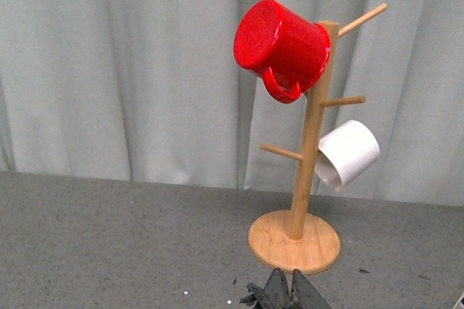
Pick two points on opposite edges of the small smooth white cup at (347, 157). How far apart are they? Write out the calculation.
Real size ≈ 6.3 cm
Edge pixels: (328, 134), (360, 173)
Size in the image = √((360 - 328)² + (173 - 134)²) = 50 px
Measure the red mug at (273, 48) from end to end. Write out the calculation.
Real size ≈ 9.2 cm
Edge pixels: (237, 29), (321, 74)
Size in the image = √((321 - 237)² + (74 - 29)²) = 95 px
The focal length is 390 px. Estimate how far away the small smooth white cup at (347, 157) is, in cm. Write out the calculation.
Distance = focal length × real size / size in the image = 390 × 6.3 / 50 = 49.1 cm
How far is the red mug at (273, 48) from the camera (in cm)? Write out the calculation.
Distance = focal length × real size / size in the image = 390 × 9.2 / 95 = 37.8 cm
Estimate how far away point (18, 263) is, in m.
0.491
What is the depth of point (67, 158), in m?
0.654
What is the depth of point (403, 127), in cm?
60.7
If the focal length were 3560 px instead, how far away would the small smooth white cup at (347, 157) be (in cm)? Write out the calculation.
Distance = focal length × real size / size in the image = 3560 × 6.3 / 50 = 448.6 cm
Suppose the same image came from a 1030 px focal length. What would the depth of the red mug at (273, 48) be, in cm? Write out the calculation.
Distance = focal length × real size / size in the image = 1030 × 9.2 / 95 = 99.7 cm
